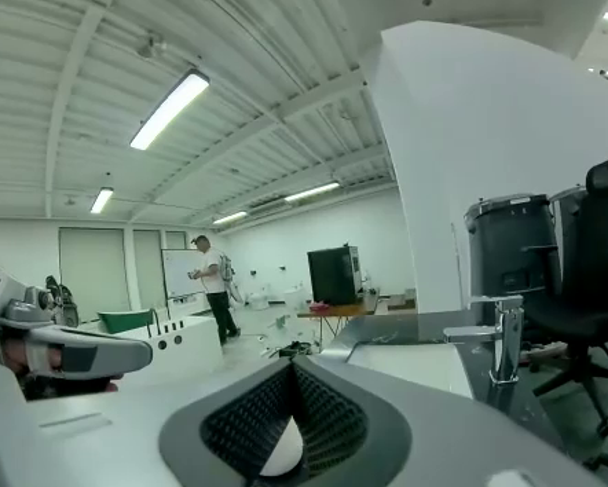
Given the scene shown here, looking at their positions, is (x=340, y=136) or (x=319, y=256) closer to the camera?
(x=319, y=256)

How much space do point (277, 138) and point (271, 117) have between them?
793 mm

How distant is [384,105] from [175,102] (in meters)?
1.603

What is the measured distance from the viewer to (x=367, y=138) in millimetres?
3166

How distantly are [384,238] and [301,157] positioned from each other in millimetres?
2631

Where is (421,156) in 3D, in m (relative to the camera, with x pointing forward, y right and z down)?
(1.138, 0.721, -0.541)

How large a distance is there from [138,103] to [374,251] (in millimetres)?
4902

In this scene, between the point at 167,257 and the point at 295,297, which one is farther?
the point at 295,297

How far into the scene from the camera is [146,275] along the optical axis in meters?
4.482

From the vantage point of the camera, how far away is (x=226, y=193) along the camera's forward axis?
14.302ft

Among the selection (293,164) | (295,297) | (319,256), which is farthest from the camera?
(295,297)

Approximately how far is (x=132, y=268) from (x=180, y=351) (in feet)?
11.835

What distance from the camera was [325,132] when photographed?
2883mm

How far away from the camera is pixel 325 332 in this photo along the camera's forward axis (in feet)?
10.307

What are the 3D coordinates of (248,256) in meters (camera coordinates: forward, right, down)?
(5.635, -1.555, 0.358)

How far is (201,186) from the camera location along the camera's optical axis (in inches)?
146.51

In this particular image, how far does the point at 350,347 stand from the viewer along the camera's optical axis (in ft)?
1.972

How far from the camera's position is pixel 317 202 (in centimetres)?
487.0

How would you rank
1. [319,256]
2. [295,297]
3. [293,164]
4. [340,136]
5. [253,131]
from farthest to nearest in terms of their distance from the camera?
[295,297], [293,164], [340,136], [253,131], [319,256]

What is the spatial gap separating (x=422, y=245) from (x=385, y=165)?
3.649 metres

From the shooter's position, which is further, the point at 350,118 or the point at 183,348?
the point at 350,118

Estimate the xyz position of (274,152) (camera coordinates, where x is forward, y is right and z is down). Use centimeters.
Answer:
(318.3, -46.7, -147.9)

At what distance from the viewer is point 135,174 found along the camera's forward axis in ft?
8.820
